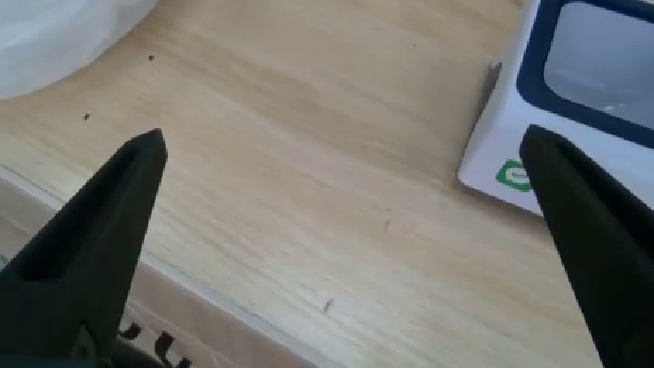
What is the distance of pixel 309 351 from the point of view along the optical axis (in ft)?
0.664

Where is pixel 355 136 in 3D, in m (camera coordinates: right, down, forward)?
(0.017, -0.028, 0.270)

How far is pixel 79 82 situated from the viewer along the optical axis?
0.254m

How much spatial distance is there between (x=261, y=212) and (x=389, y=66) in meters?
0.143

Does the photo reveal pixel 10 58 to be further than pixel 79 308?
Yes

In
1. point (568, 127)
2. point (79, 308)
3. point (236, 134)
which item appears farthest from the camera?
point (236, 134)

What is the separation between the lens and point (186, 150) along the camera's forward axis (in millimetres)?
242

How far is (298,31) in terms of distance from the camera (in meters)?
0.311

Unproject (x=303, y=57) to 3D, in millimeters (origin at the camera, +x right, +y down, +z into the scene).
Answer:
(-15, -84, 298)

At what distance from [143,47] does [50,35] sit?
5.8 cm

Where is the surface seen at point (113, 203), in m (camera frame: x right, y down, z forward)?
(-0.042, 0.004, 0.090)

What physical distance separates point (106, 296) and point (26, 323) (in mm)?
18

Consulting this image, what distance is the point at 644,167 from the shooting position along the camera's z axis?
0.191 m

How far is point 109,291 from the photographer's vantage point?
85 mm

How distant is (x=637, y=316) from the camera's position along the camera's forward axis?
0.262 ft

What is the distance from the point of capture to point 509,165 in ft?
0.721

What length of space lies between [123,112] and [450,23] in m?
0.246

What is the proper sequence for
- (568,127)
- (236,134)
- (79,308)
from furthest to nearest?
(236,134) → (568,127) → (79,308)

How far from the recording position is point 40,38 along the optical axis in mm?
227

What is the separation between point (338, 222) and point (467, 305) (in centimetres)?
7.4

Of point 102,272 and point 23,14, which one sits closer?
point 102,272

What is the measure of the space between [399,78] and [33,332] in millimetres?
272
